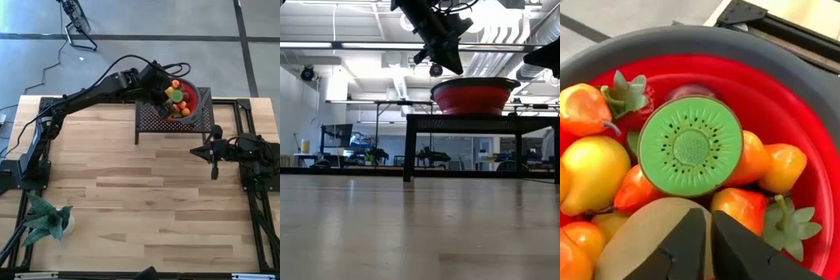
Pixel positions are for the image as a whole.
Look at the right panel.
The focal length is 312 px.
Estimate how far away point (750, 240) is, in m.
0.080
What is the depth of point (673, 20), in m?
1.673
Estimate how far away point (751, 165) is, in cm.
16.9
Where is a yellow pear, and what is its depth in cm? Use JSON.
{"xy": [593, 173], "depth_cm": 17.1}
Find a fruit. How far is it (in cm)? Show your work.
Pixel: (657, 182)
Opposite edges: (653, 184), (728, 108)
Apparent size = sqrt((728 - 653)^2 + (184 - 108)^2) = 107 px
Real size ≈ 5.1 cm
Distance from the camera = focal length * real size / apparent size = 312 * 5.1 / 107 = 14.9 cm
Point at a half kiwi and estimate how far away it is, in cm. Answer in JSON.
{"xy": [690, 147], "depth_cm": 14.8}
